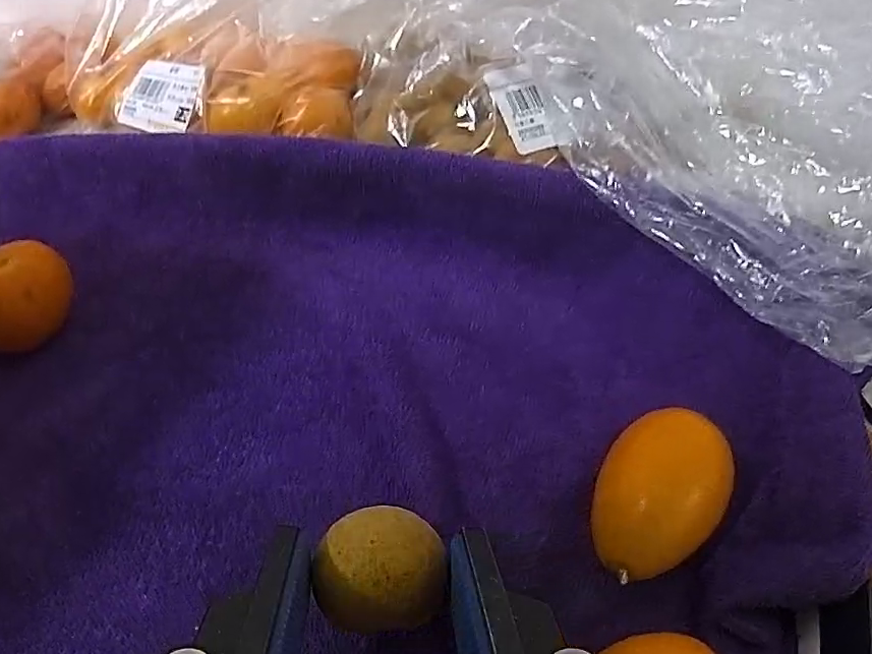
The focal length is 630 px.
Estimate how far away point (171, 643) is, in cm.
13.1
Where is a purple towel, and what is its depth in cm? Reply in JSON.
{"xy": [302, 330], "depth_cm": 19.0}
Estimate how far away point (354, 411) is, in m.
0.17
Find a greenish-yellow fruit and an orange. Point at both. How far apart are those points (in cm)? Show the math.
Greenish-yellow fruit: at (381, 558), depth: about 11.1 cm
Orange: at (663, 485), depth: about 12.4 cm
Difference across the image: about 6.2 cm
Depth difference = 12.4 - 11.1 = 1.3 cm
Distance = sqrt(difference across the image^2 + depth difference^2) = sqrt(6.2^2 + 1.3^2) = 6.3 cm
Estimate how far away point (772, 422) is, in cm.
14.2
